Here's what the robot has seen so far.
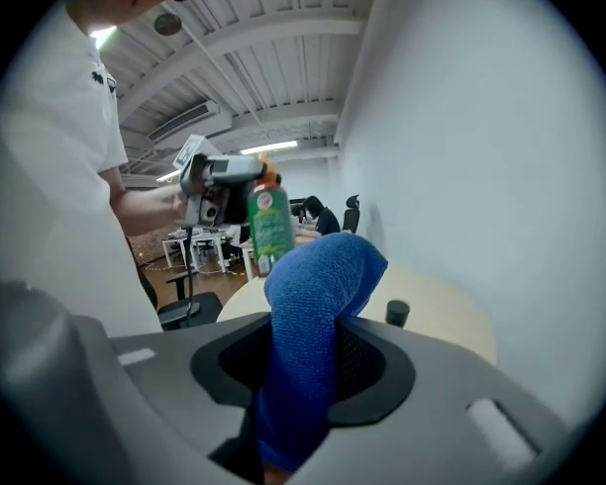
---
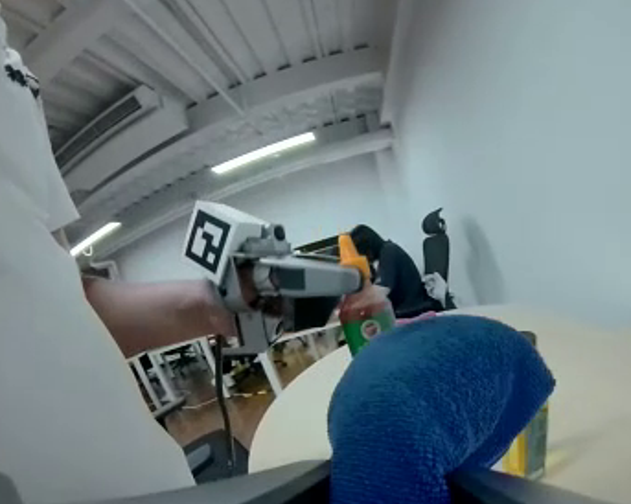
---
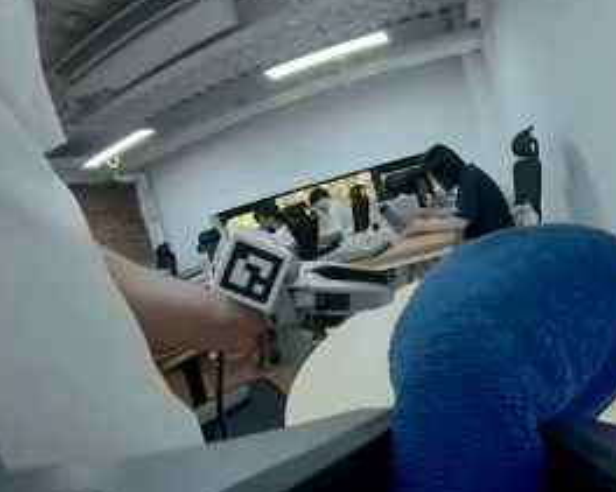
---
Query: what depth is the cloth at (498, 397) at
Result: 0.070 metres
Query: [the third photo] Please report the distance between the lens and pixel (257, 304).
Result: 0.377 metres
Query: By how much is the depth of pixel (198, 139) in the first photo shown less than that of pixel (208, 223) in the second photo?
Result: 0.109 metres
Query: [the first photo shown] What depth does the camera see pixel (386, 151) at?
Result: 1.105 metres
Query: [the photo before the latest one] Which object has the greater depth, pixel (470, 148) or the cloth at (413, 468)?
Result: pixel (470, 148)
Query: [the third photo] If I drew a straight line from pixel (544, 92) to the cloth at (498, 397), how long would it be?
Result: 2.174 metres
